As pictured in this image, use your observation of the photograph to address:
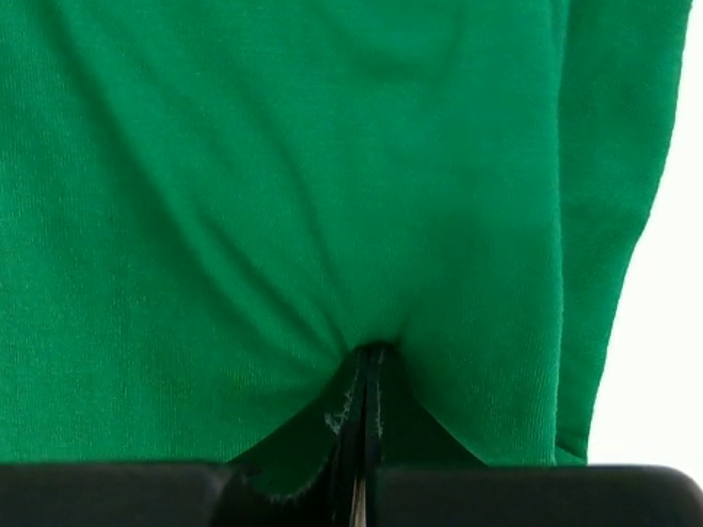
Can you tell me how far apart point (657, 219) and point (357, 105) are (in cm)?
7.5

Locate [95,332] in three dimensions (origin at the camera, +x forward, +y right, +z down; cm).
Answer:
(13.2, -5.7, 1.6)

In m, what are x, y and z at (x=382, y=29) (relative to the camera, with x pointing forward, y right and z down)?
(0.113, 0.006, -0.045)

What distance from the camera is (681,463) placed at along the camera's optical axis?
0.15 m

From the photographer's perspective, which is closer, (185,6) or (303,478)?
(303,478)

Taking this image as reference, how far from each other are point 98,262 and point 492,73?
91mm

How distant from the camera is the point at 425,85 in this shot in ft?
0.37

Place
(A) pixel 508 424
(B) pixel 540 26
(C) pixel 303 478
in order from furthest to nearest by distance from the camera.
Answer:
(A) pixel 508 424 → (B) pixel 540 26 → (C) pixel 303 478

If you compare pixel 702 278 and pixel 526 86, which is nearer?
pixel 526 86

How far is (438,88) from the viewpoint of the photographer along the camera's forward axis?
0.11m

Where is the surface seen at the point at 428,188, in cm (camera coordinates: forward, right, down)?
(11.8, 1.6, -1.5)

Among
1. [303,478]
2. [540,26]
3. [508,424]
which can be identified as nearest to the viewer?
[303,478]

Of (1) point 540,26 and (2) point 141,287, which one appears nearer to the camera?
(1) point 540,26

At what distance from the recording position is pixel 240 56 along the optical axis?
11.7cm

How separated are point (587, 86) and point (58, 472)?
0.11 metres

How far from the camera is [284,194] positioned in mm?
123

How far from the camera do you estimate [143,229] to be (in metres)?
0.13

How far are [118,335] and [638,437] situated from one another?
13.7cm

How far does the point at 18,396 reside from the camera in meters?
0.14

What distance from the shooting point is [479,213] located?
0.382 ft

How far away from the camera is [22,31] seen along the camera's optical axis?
0.394 feet

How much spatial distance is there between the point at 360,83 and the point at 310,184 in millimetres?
23
